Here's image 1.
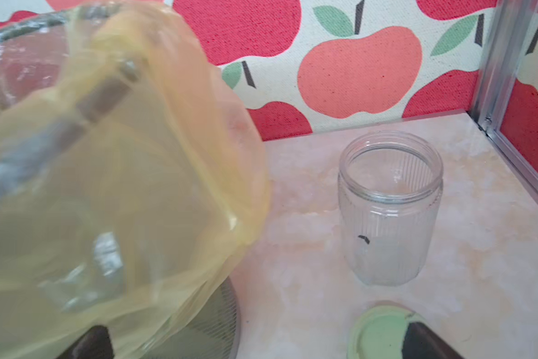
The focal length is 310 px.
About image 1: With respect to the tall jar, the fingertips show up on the left side of the frame.
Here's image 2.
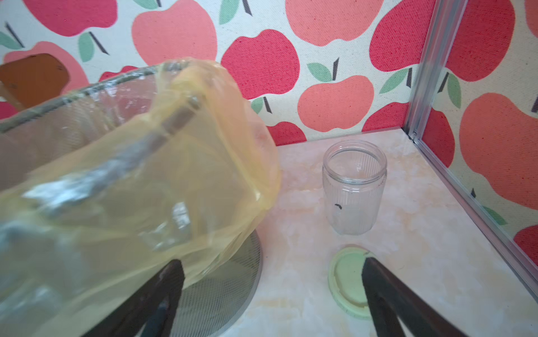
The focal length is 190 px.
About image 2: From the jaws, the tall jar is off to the right as seen in the photo.
